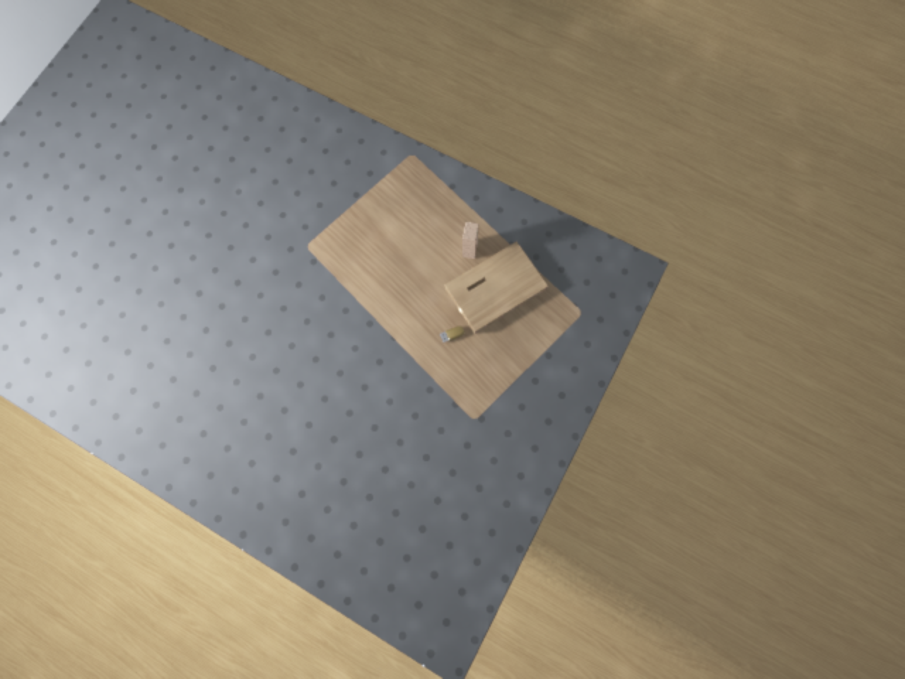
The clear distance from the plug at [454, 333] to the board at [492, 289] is 0.011 meters.
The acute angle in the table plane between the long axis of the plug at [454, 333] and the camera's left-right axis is 22°.
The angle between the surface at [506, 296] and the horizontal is 0°.
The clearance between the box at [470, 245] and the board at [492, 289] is 0.015 meters.
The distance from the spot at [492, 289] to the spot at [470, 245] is 0.072 meters.
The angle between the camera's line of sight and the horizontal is 79°.
